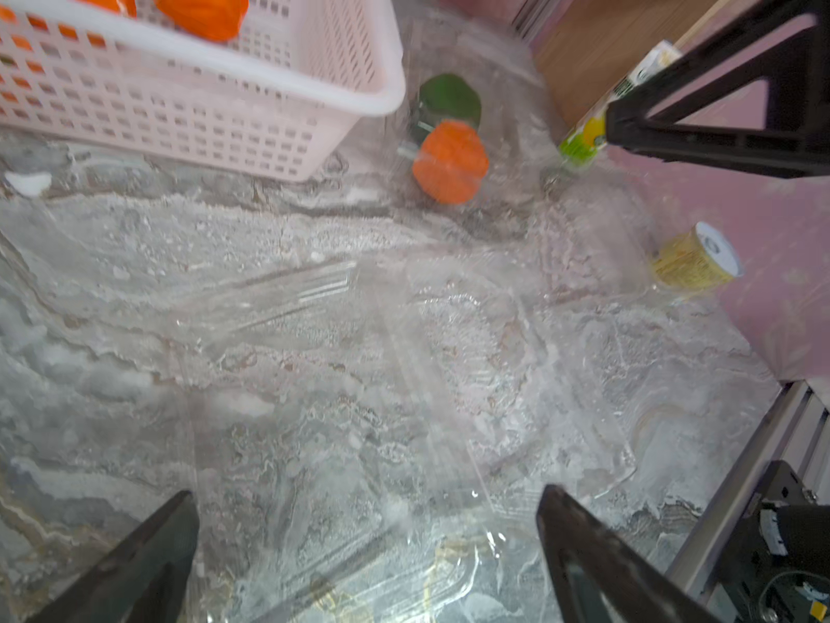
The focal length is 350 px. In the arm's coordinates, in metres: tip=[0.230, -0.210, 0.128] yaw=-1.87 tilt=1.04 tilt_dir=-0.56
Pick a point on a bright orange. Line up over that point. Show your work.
Bright orange: pixel (451, 165)
Going straight down, the gripper lands at: (283, 510)
Offset right in the image ≈ 0.105 m
Offset up in the image ≈ 0.245 m
Image right, in the arm's axes = (cos(yaw), sin(yaw)) = (cos(-1.87), sin(-1.87)) = (-0.295, -0.956)
Image up, in the arm's axes = (-sin(yaw), cos(yaw)) = (0.956, -0.295)
Move = offset right × image right + offset up × image up = 0.105 × (-0.295, -0.956) + 0.245 × (0.956, -0.295) = (0.203, -0.173) m
Target = tip + move = (0.230, -0.210) + (0.203, -0.173) = (0.433, -0.383) m
Distance to move = √(0.203² + (-0.173)²) = 0.267 m
Already lined up (within 0.02 m)? 0.267 ≥ 0.02, so no
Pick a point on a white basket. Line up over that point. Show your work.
White basket: pixel (254, 105)
Going straight down, the gripper lands at: (283, 510)
Offset right in the image ≈ -0.055 m
Offset up in the image ≈ 0.185 m
Image right, in the arm's axes = (cos(yaw), sin(yaw)) = (cos(-1.87), sin(-1.87)) = (-0.295, -0.956)
Image up, in the arm's axes = (-sin(yaw), cos(yaw)) = (0.956, -0.295)
Move = offset right × image right + offset up × image up = -0.055 × (-0.295, -0.956) + 0.185 × (0.956, -0.295) = (0.193, -0.002) m
Target = tip + move = (0.230, -0.210) + (0.193, -0.002) = (0.423, -0.212) m
Distance to move = √(0.193² + (-0.002)²) = 0.193 m
Already lined up (within 0.02 m)? 0.193 ≥ 0.02, so no
